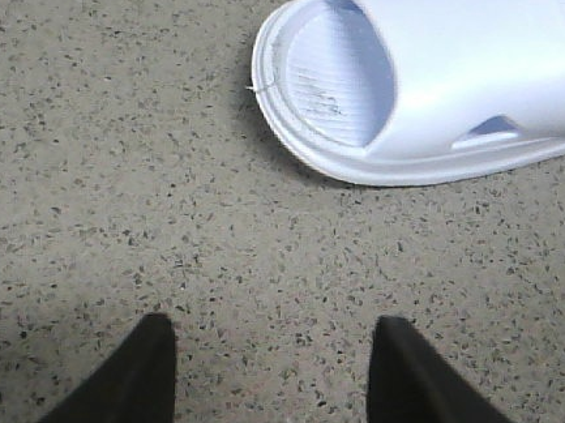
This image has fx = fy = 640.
The distance between the lens and the spot at pixel column 38, row 31 is 25.8 cm.
The distance between the lens and the spot at pixel column 462, row 235 is 27.0 cm.
The distance between the lens and the spot at pixel column 236, row 370 is 22.5 cm.
